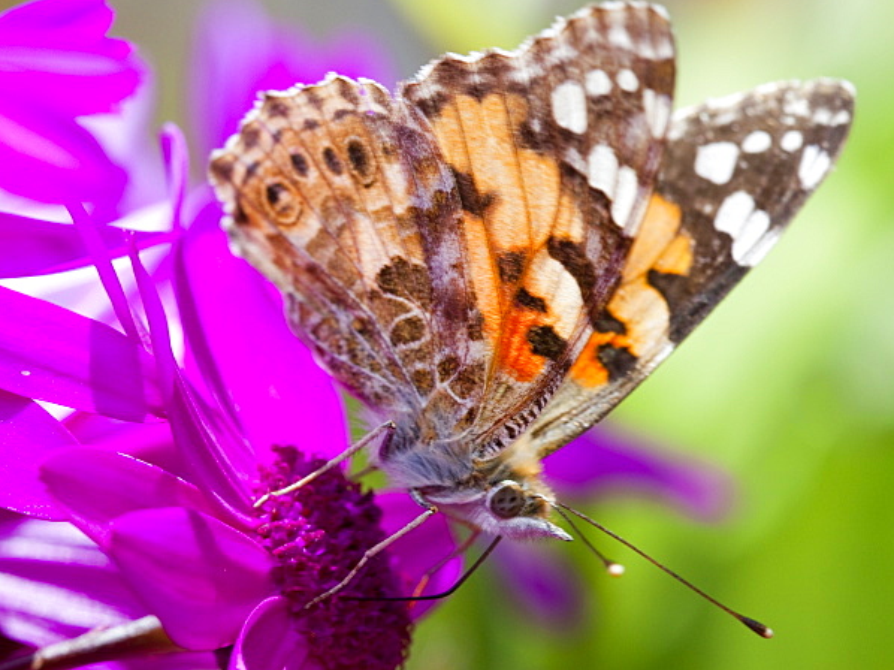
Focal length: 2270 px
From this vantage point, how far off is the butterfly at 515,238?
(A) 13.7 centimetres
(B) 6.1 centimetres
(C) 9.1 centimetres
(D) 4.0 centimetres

(A)

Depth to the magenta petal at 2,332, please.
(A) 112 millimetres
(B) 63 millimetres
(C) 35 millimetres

(A)

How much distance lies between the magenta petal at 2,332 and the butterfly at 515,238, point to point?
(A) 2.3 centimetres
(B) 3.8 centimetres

(B)

